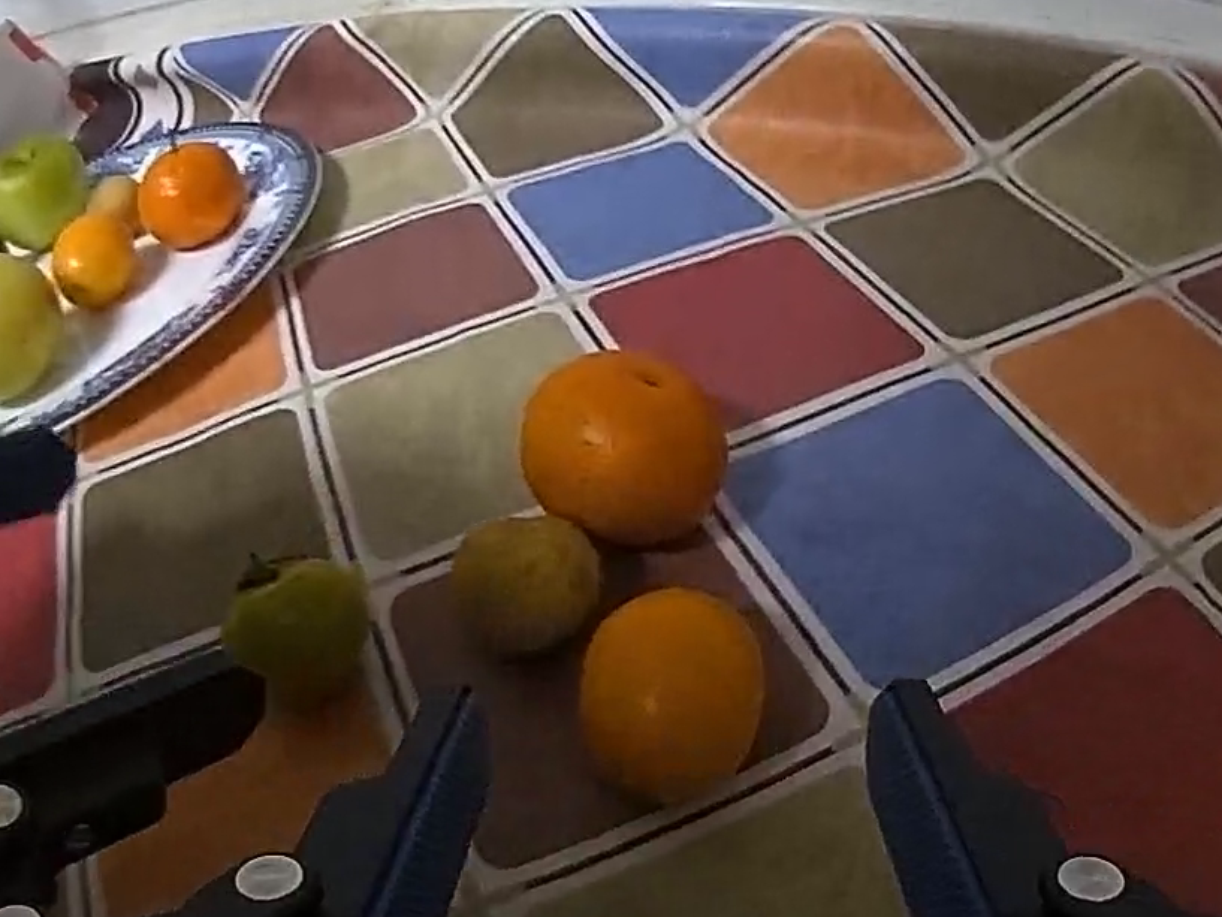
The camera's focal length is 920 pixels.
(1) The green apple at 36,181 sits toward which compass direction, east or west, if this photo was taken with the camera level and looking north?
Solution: west
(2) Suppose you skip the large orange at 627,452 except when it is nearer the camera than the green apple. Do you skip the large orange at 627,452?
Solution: no
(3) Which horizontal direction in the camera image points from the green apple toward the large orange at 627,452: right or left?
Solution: right
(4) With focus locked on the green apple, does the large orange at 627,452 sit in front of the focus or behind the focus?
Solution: in front of the focus
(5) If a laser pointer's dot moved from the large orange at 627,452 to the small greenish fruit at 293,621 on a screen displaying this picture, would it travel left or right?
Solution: left
